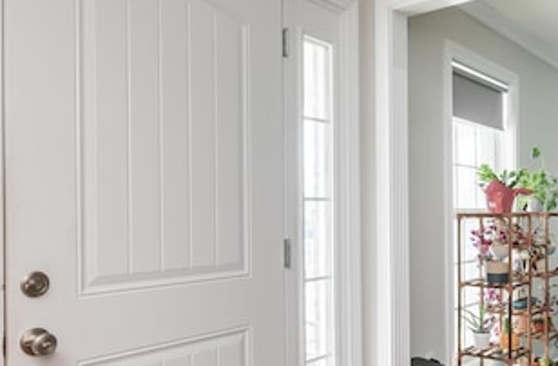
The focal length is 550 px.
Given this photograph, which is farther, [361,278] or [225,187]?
[361,278]

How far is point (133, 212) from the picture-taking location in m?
1.69

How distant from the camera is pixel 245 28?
2.04 meters

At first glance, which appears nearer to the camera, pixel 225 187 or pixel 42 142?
pixel 42 142

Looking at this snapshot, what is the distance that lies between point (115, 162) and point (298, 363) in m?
1.06

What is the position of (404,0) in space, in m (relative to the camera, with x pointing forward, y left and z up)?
(2.37, -0.55, 0.78)

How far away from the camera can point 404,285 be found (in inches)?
93.6

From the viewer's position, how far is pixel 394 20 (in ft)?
8.00

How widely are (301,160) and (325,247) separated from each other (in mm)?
393

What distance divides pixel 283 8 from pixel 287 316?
1183mm

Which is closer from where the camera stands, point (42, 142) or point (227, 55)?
point (42, 142)

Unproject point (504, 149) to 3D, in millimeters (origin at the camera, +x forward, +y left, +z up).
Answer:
(3764, -1601, 237)

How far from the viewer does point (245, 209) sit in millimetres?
1999

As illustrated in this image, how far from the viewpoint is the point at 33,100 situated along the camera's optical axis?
4.98 feet

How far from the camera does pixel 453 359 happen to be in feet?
10.5

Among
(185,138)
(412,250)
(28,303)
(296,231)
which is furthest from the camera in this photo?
(412,250)

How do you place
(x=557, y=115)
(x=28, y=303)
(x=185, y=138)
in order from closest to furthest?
(x=28, y=303)
(x=185, y=138)
(x=557, y=115)

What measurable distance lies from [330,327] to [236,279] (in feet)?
1.91

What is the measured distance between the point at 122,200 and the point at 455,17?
2.44 meters

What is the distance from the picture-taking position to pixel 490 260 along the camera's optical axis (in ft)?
9.93

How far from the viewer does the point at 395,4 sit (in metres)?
2.40

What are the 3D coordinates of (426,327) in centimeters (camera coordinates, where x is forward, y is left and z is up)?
(299, -83, -81)

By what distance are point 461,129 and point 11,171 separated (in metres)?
2.73
